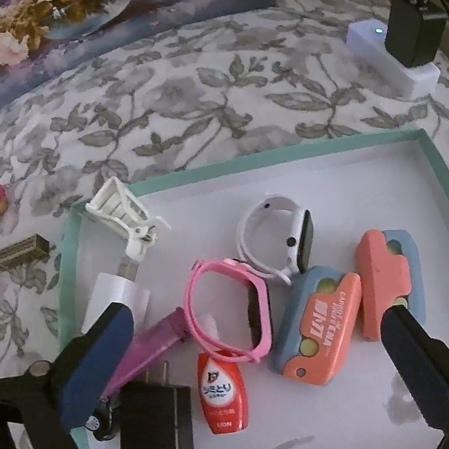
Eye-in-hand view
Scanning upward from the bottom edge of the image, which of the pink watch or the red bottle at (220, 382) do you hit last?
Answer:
The pink watch
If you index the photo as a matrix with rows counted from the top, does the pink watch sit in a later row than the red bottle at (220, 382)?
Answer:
No
